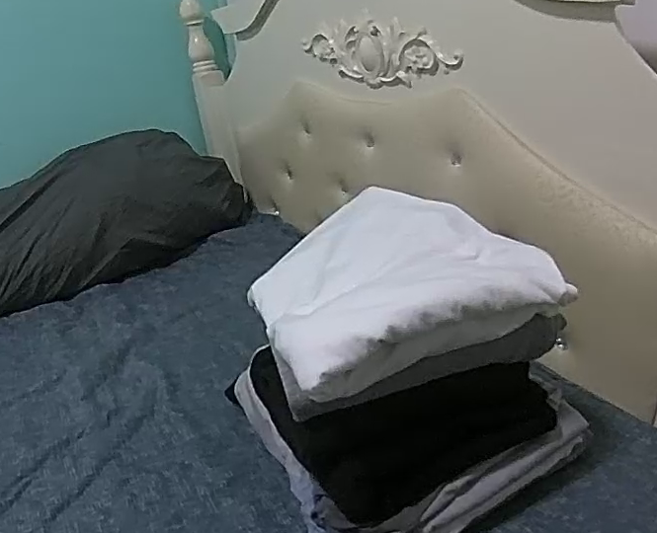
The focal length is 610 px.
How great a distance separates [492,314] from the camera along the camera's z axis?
45.8 centimetres

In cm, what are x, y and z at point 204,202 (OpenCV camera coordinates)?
(-25.6, -13.7, 127.5)

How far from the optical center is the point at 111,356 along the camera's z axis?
0.960 meters

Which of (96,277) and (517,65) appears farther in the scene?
(96,277)

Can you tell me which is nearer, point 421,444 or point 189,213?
point 421,444

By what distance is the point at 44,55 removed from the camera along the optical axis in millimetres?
1290

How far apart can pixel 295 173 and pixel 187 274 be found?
0.985 feet

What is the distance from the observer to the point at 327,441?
0.481 metres

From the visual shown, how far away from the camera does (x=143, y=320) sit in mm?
1068

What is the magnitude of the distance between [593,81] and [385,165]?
1.351 feet

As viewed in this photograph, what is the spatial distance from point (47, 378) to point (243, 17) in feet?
2.664

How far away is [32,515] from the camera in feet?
2.030

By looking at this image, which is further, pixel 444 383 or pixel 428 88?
pixel 428 88

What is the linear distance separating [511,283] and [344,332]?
13.9 centimetres

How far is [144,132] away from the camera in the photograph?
1354 millimetres

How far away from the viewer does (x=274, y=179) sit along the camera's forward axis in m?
1.303

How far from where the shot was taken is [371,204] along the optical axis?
643 millimetres

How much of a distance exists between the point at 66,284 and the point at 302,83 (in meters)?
0.615

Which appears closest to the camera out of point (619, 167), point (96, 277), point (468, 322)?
point (468, 322)

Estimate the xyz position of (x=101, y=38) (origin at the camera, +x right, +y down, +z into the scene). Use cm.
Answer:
(-50.8, -57.4, 135.2)

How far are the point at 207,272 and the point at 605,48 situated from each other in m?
0.867

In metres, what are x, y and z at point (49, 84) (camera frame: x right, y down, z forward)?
(-0.625, -0.461, 1.316)

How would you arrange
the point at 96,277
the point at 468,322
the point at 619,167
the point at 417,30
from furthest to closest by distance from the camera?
1. the point at 96,277
2. the point at 417,30
3. the point at 619,167
4. the point at 468,322
